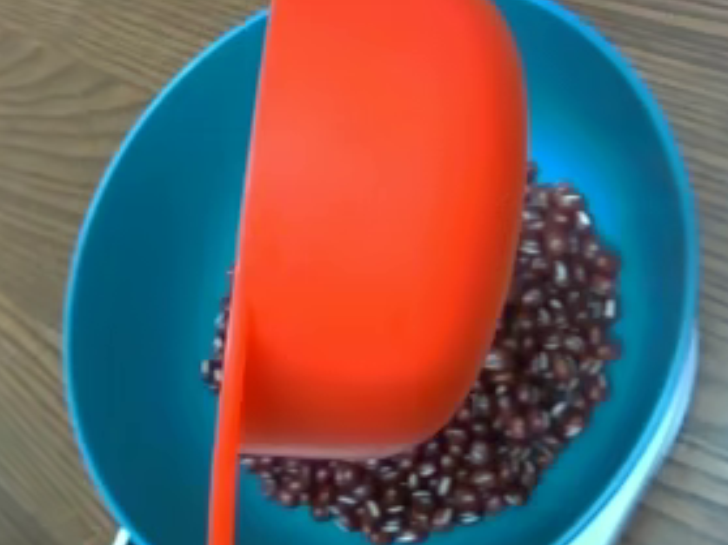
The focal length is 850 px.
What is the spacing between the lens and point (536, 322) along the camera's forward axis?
0.238 meters

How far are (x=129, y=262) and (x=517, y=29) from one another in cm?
12.8

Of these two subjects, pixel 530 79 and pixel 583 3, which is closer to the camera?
pixel 530 79

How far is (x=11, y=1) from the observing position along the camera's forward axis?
0.458 metres

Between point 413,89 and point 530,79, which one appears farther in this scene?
point 530,79

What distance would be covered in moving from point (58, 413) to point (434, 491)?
19.8 cm

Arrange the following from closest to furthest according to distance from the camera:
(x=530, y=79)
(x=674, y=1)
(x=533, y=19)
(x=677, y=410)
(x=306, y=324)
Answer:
(x=306, y=324) < (x=533, y=19) < (x=530, y=79) < (x=677, y=410) < (x=674, y=1)

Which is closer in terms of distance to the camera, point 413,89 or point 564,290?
point 413,89

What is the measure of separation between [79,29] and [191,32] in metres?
0.075

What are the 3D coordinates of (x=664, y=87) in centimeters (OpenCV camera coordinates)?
(9.7, -6.0, 29.9)

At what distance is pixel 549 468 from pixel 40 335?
0.247m

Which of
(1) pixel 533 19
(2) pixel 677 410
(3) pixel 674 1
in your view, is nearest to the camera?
(1) pixel 533 19

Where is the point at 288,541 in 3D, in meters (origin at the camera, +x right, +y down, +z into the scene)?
(-0.022, 0.078, 0.242)

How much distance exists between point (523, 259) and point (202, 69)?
0.106 m

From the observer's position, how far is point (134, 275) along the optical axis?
10.11 inches

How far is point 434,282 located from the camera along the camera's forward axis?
10.5cm

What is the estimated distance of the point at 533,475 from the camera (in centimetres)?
23.3

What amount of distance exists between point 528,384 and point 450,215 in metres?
0.140

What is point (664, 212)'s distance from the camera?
200mm

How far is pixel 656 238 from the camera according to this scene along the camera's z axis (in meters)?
0.212

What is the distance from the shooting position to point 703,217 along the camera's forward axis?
0.282m

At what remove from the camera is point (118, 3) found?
420 mm

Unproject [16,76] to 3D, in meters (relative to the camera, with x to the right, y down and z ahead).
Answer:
(-0.186, -0.105, 0.437)
